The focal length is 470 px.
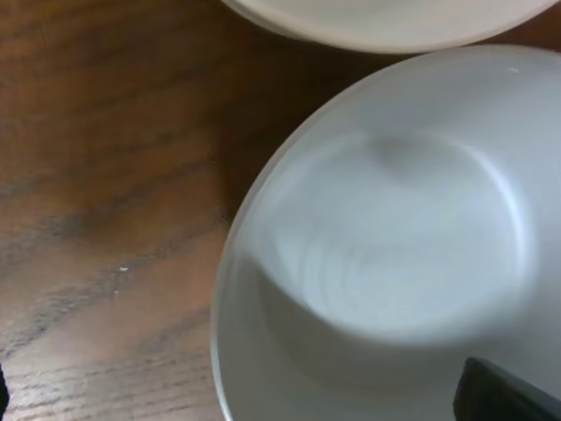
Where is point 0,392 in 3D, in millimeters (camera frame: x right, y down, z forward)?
(-57, 38, 90)

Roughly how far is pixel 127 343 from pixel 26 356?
31 mm

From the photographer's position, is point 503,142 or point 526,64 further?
point 503,142

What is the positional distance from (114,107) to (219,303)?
0.069 metres

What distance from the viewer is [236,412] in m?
0.107

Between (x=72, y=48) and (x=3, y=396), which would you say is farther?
(x=72, y=48)

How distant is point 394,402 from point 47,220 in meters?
0.126

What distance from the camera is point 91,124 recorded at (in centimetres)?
13.2

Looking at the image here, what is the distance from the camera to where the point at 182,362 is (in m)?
0.148

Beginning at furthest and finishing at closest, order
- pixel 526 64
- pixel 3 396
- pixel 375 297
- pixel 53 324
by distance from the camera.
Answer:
pixel 375 297, pixel 53 324, pixel 526 64, pixel 3 396

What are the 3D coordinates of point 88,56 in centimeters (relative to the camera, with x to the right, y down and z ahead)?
(-5.5, -4.4, 13.0)

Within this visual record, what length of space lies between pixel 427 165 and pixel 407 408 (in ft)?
0.263

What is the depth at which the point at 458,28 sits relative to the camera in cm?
11.2

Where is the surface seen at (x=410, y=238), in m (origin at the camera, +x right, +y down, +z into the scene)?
(0.041, 0.009, 0.158)

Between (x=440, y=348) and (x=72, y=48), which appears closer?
(x=72, y=48)

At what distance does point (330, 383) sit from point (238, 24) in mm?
117

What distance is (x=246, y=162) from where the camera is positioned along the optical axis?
0.144 metres

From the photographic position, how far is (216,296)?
0.102 meters

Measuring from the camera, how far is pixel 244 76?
140 millimetres

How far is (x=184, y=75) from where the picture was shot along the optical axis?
0.136m

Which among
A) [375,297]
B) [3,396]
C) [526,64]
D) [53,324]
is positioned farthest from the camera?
[375,297]

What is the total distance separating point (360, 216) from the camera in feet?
0.502

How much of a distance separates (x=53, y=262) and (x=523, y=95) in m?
0.138
